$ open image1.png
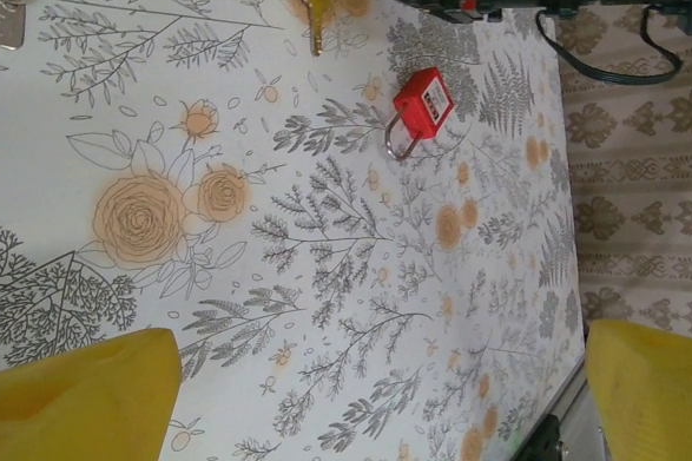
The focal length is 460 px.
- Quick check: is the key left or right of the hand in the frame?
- Left
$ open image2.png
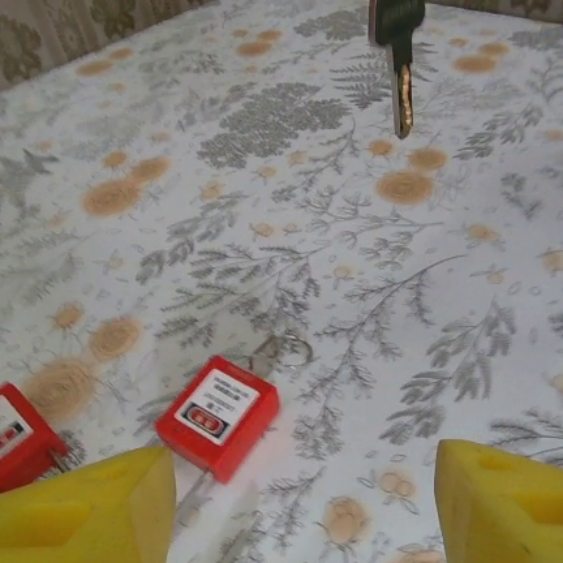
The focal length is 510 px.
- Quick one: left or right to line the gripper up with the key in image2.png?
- Right
